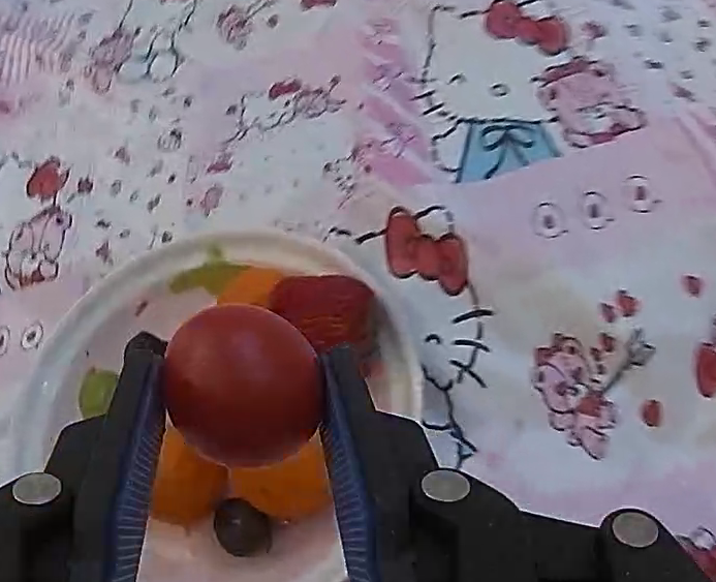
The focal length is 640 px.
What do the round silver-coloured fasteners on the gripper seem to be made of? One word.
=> Metal
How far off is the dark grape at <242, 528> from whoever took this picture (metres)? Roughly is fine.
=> 0.24 m
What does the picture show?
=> A black gripper holds a round red item over a white plate of colourful food pieces, on a pink and white cartoon-print cloth.
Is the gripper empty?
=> No, it's holding something.
